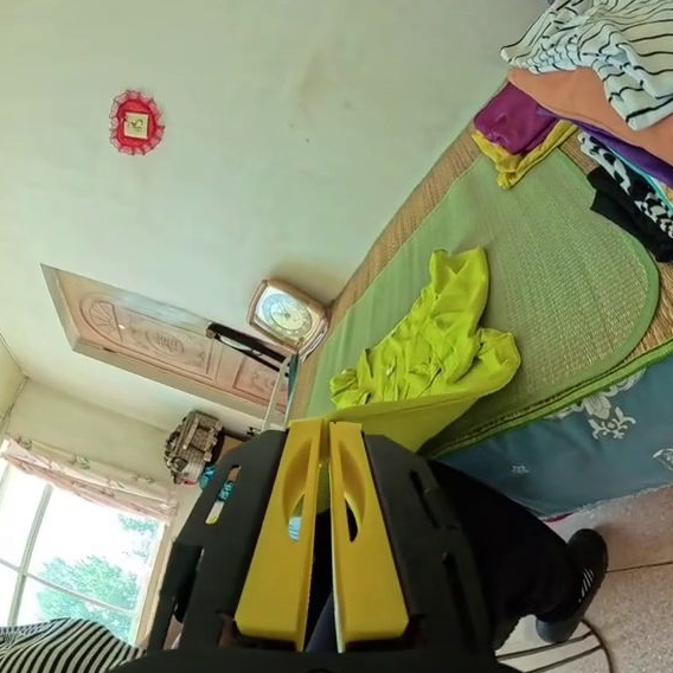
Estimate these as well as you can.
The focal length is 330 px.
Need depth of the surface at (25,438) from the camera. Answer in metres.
2.82 m
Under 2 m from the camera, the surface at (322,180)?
yes
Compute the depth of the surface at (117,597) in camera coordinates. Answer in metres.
2.52 m
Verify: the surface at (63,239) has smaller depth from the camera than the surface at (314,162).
no
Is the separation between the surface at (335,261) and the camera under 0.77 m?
no
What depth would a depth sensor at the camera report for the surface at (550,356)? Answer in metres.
0.42 m
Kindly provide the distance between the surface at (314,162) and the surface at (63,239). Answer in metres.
1.70 m
